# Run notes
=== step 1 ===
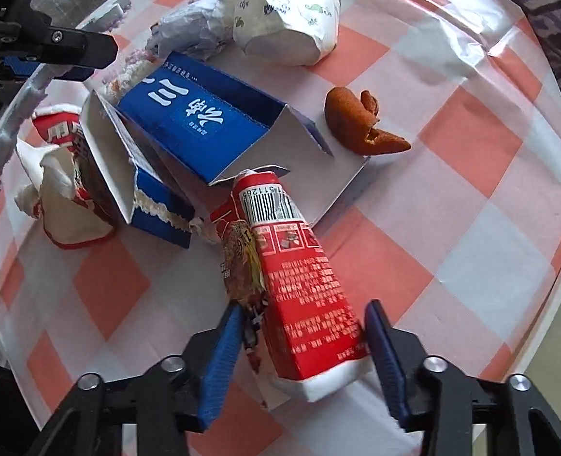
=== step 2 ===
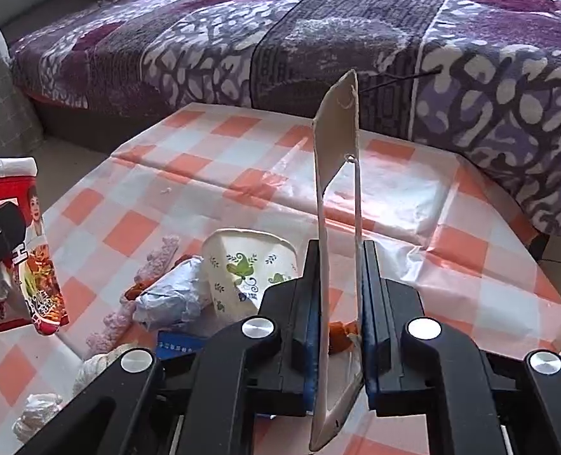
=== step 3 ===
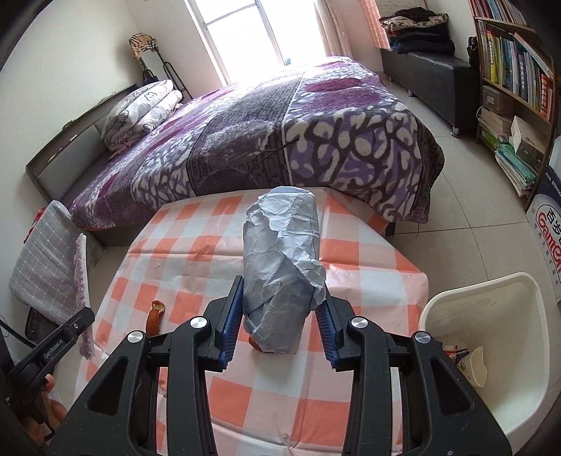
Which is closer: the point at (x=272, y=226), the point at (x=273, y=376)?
the point at (x=272, y=226)
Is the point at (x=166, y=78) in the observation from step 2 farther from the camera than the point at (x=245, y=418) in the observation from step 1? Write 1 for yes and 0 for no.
1
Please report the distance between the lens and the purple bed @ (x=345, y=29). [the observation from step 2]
52.5 centimeters
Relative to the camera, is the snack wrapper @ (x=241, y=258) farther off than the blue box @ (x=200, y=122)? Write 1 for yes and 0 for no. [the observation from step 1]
0
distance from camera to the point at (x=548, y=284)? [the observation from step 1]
11.8 centimeters
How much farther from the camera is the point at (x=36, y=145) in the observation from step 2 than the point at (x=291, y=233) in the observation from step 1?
116.8 centimeters
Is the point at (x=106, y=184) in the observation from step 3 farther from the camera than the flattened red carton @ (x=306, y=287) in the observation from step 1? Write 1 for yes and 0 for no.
1
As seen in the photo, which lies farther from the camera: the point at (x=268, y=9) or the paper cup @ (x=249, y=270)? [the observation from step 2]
the point at (x=268, y=9)
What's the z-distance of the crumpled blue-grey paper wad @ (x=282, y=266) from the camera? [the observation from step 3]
9.4 centimeters
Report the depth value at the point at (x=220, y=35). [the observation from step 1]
17.6 centimeters
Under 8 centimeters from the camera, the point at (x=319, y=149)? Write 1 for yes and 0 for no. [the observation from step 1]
0
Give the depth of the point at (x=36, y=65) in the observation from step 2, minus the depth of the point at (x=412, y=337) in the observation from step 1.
91.5 centimeters
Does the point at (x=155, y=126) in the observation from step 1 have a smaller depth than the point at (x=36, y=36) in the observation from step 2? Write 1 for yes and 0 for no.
1
